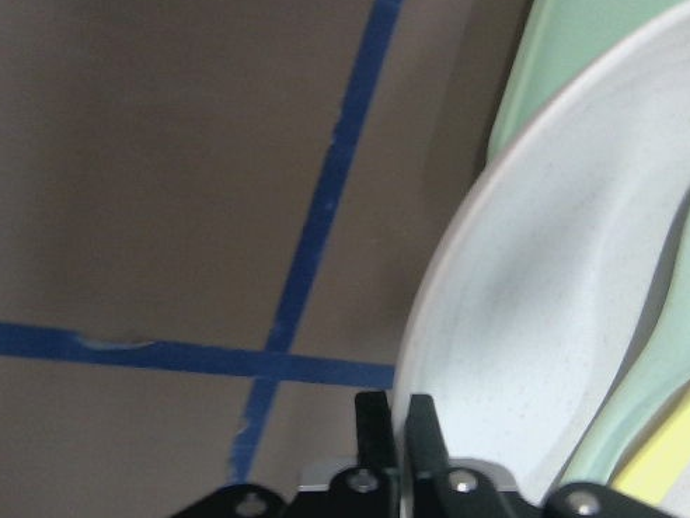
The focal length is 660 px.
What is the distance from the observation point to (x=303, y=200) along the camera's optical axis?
21.3 centimetres

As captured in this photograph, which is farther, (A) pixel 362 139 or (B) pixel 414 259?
(B) pixel 414 259

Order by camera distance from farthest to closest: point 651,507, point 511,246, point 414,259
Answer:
point 414,259 → point 511,246 → point 651,507

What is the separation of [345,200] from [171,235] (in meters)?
0.058

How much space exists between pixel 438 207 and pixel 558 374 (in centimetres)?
7.8

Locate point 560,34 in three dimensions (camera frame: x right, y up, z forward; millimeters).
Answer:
(77, 81, 238)

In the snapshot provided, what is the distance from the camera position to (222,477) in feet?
0.752

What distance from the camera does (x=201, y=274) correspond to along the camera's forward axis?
0.204 m

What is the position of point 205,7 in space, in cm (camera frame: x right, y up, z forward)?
(-3.8, 6.9, 18.3)

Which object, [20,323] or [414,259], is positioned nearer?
[20,323]

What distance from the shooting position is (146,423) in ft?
0.688

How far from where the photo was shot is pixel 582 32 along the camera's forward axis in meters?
0.242

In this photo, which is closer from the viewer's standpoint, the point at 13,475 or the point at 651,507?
the point at 651,507

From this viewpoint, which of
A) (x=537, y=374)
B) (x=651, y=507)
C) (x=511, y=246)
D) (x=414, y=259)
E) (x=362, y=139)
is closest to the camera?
(x=651, y=507)

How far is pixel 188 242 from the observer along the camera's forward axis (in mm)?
200

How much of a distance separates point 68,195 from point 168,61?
0.046 m

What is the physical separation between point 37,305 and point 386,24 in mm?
134

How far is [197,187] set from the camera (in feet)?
0.644

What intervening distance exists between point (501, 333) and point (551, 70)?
0.116 meters

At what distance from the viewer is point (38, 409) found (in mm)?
193

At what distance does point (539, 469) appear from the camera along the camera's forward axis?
0.191 m

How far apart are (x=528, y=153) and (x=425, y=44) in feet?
0.301

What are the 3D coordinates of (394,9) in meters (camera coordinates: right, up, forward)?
(0.016, 0.078, 0.208)
